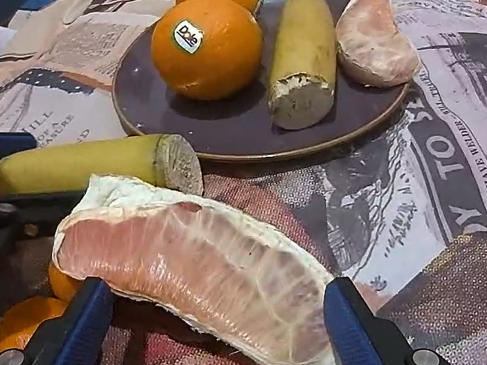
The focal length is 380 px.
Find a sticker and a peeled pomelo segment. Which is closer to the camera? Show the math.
Sticker: at (187, 35), depth ≈ 18.7 cm
Peeled pomelo segment: at (224, 270), depth ≈ 11.4 cm
Comparison: 11.4 < 18.7
Closer to the camera: peeled pomelo segment
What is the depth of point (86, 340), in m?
0.086
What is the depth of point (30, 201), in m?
0.132
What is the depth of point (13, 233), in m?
0.117
